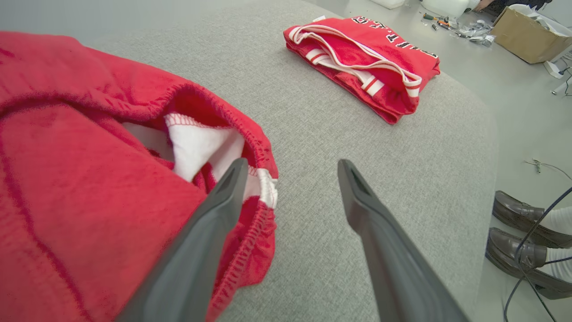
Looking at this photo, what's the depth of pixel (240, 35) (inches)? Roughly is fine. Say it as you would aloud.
Twelve inches.
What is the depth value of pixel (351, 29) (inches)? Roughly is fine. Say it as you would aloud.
Twelve inches.
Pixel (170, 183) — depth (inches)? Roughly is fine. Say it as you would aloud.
Three inches.
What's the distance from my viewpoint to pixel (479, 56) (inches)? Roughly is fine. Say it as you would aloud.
Fifty-eight inches.
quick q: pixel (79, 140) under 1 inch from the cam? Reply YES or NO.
NO.
